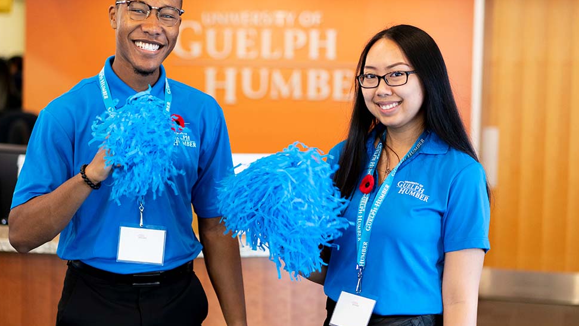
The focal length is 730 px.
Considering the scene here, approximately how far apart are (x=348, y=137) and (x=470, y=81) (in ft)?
13.6

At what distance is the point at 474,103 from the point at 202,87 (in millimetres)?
2139

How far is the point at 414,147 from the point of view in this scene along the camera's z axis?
1678 millimetres

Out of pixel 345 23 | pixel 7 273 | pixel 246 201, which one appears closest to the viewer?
pixel 246 201

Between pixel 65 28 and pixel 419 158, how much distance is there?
505 cm

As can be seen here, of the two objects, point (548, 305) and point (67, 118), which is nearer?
point (67, 118)

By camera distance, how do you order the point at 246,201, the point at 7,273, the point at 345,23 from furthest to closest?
the point at 345,23 > the point at 7,273 > the point at 246,201

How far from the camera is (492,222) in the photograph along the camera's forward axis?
594 cm

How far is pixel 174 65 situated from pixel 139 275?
4.38 meters

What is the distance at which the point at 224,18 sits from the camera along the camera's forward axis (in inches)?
230

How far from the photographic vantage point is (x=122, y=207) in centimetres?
165

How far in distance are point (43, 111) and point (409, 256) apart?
0.88 meters

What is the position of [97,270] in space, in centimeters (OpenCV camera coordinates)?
(-45, 25, 168)

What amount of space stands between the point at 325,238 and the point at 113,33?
16.3ft

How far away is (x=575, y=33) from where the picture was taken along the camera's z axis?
5.73 meters

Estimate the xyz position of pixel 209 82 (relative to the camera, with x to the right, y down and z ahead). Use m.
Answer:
(-0.64, -0.65, 5.86)

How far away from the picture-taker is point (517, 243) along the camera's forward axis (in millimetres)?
5931

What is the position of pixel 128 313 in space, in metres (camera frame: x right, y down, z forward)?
(-0.37, 0.35, 1.66)

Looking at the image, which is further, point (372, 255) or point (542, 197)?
point (542, 197)

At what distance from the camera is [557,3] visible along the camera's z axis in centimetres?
573

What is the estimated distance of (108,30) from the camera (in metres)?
6.04

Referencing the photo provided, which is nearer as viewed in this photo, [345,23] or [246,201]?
[246,201]

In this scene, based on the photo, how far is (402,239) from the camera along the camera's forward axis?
1.59 m
